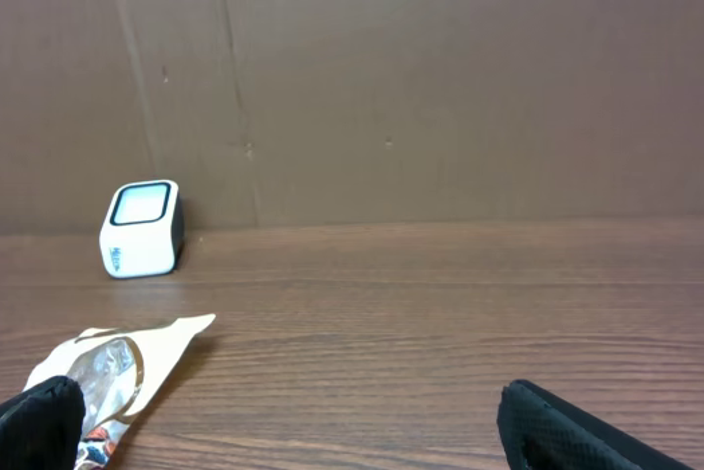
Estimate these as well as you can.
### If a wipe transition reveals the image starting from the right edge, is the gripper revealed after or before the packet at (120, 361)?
Before

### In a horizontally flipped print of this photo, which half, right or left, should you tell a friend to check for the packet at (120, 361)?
Right

